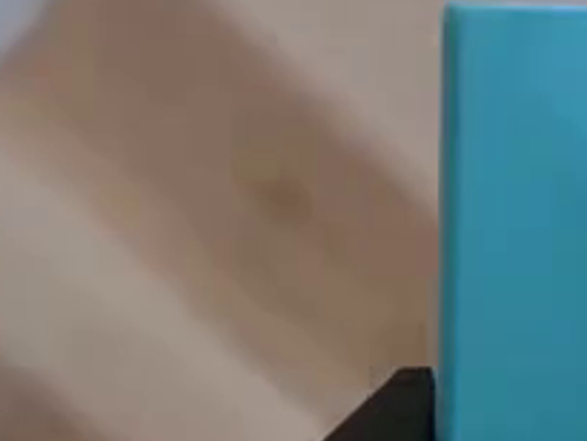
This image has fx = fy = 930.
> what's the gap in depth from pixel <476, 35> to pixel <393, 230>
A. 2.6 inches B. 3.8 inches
B
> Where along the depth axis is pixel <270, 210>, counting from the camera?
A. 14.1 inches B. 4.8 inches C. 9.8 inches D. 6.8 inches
D
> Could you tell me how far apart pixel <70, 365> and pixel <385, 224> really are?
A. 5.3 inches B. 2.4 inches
B
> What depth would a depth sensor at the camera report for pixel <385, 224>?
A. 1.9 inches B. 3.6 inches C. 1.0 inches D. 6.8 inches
D
